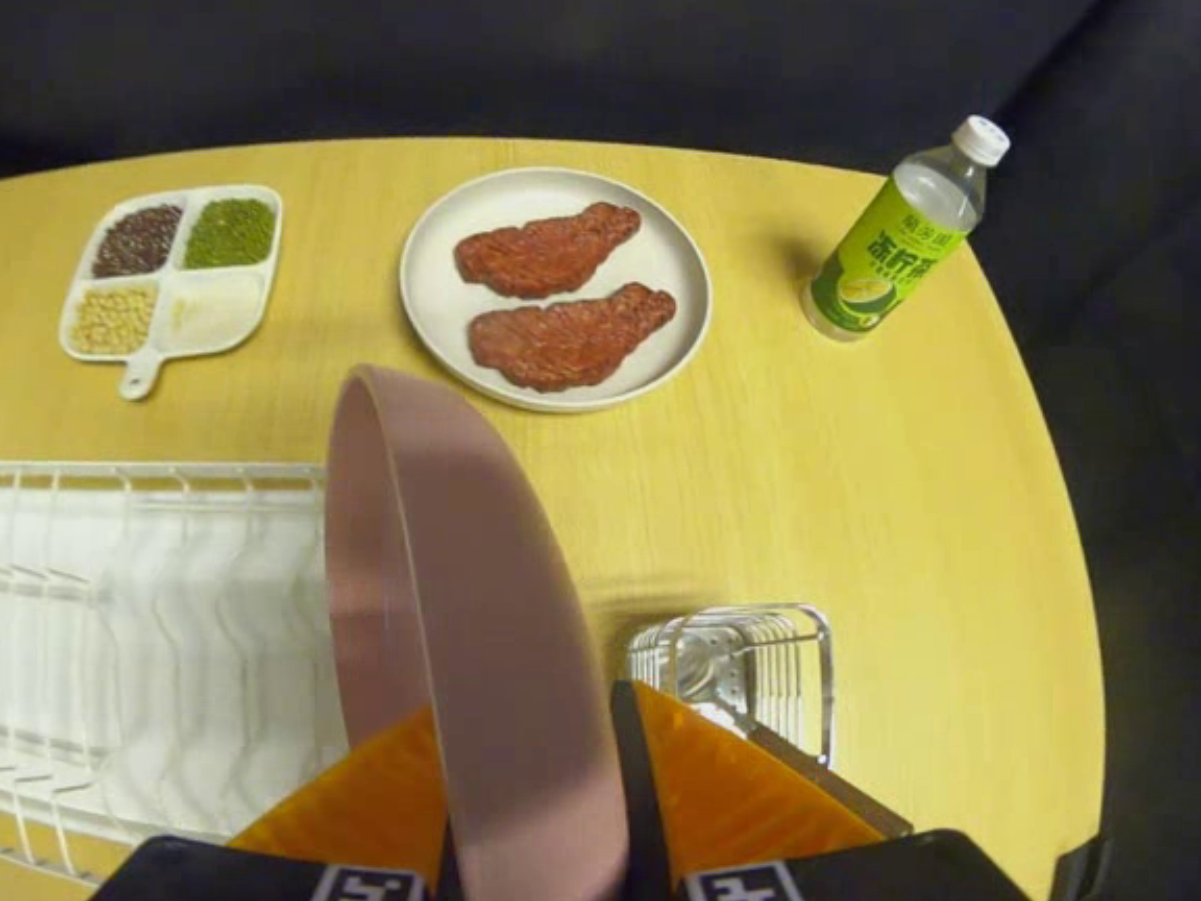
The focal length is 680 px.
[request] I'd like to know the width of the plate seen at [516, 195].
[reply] 20.3 cm or so.
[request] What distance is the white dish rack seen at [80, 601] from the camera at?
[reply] It's about 30.4 cm away.
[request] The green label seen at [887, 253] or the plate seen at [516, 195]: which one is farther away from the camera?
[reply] The plate is the farther one.
